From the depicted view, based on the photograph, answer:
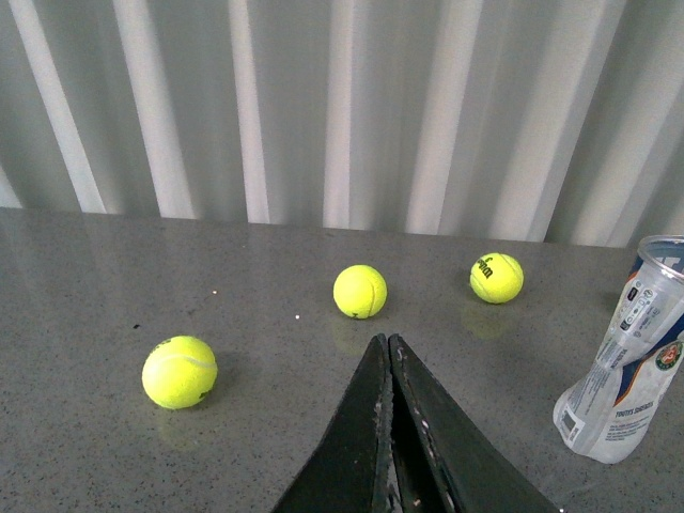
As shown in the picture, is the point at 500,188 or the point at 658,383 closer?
the point at 658,383

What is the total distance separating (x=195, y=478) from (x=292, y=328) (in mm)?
206

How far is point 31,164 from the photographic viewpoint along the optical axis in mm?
741

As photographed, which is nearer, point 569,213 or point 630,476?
point 630,476

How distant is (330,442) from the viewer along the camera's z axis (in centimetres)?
6.6

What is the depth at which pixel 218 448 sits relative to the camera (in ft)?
1.225

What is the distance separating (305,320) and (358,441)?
1.554 feet

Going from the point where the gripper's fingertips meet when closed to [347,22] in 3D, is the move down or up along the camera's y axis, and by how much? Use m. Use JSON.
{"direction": "up", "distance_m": 0.348}

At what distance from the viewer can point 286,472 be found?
0.358 metres

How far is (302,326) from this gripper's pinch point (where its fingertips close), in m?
0.431

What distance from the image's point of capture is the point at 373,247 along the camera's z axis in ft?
2.324

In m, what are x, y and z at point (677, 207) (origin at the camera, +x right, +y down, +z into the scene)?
(0.569, -0.093, 0.716)

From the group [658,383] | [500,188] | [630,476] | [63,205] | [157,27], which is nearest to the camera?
[658,383]

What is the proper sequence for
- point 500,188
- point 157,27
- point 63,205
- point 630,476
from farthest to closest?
point 63,205 → point 500,188 → point 157,27 → point 630,476

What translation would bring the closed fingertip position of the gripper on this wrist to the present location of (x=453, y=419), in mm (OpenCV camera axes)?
(10, 5, -31)

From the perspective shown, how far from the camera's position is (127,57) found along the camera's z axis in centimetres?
61.2

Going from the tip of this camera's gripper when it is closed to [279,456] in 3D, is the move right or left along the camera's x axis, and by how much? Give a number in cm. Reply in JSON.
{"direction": "left", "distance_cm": 6.3}

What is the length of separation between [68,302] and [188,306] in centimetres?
15.1

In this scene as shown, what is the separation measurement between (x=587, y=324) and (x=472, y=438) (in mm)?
584

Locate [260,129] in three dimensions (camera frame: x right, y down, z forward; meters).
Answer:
(-0.125, -0.204, 0.653)

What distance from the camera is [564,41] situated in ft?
1.929

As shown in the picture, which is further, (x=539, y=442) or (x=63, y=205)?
(x=63, y=205)

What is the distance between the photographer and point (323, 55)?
24.02 inches

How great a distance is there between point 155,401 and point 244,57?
469mm

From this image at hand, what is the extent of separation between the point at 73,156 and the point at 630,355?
80.2 centimetres

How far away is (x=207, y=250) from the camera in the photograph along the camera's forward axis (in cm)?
66.6

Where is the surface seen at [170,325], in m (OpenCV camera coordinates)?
(-0.205, 0.075, 0.510)
